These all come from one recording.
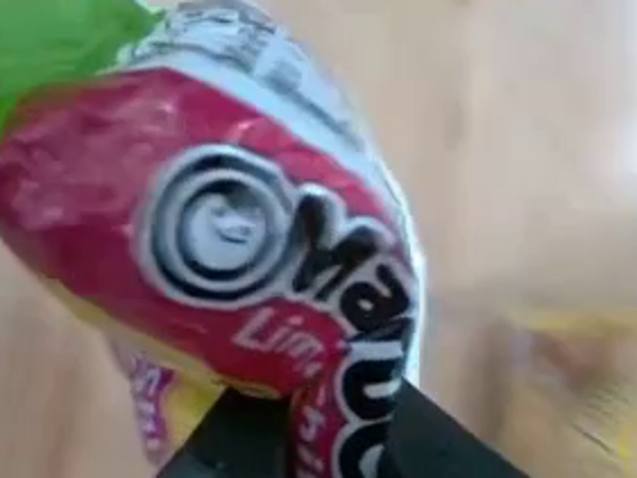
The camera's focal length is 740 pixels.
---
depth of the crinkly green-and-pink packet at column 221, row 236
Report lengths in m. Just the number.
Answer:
0.073
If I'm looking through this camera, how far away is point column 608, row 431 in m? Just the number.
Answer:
0.263
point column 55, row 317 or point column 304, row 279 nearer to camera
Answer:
point column 304, row 279
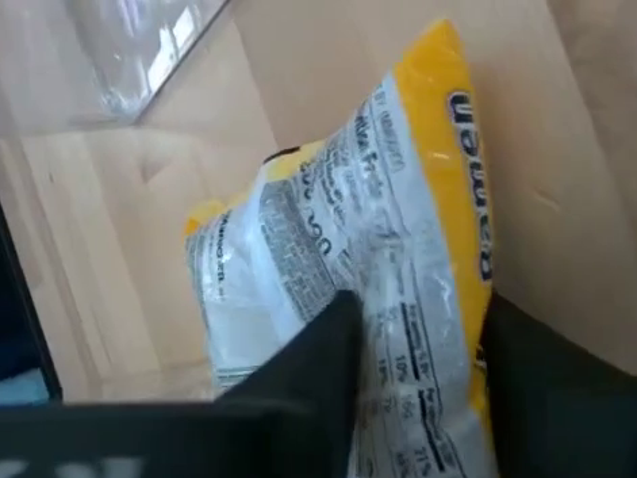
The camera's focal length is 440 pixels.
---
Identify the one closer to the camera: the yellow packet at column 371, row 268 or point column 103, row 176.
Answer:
yellow packet at column 371, row 268
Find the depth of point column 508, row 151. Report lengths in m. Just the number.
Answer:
0.101
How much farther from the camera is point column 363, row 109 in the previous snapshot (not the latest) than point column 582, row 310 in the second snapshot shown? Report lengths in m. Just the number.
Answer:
0.210
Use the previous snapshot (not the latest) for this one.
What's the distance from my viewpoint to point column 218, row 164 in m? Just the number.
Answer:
0.073
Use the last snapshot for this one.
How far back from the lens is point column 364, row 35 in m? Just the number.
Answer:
0.122
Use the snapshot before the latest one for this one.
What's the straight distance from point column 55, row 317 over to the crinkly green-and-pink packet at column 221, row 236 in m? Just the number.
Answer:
0.146
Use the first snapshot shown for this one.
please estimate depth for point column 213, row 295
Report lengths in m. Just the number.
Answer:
0.074
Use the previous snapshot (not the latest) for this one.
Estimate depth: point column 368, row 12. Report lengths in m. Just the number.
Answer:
0.325
